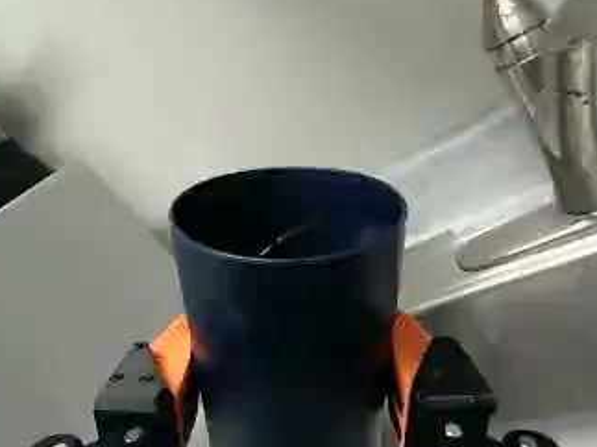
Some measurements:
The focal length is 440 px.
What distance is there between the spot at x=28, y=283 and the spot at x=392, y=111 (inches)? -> Close to 17 inches.
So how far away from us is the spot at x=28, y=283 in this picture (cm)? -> Its depth is about 45 centimetres.
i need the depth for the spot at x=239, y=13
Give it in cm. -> 49 centimetres from the camera.
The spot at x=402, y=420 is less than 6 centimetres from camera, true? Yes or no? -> No
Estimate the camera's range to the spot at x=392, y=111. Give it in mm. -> 506 millimetres, roughly.
